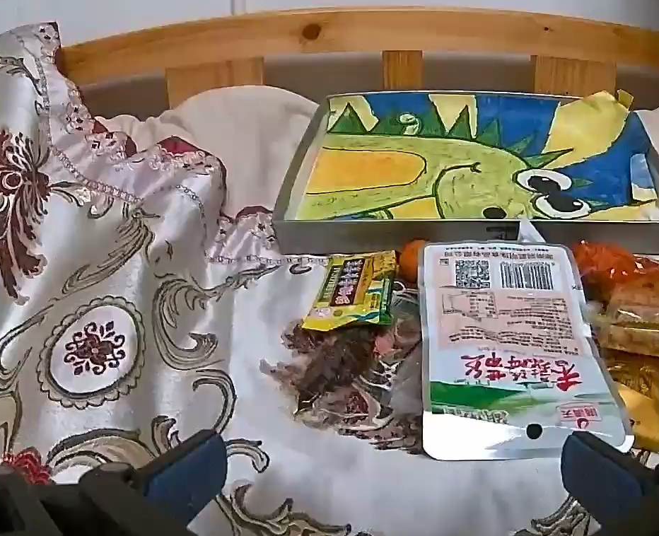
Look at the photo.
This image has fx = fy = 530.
**the wooden bed rail at 391,37 further than 40 cm from cam
(yes/no)**
yes

**Measure the wooden bed rail at 391,37 to the large white pouch at 508,341, straight line. No need to be exact.**
45 cm

**How far from the camera would you say the large white pouch at 508,341 is? No need to be exact.**
26 cm

**what is the distance from camera to the spot at 599,134 minus the distance to the yellow-green packet at 352,291
No need to be exact.**
17 cm

**What depth would a depth sensor at the camera report for the spot at 494,295? No need to be exact.**
29 cm

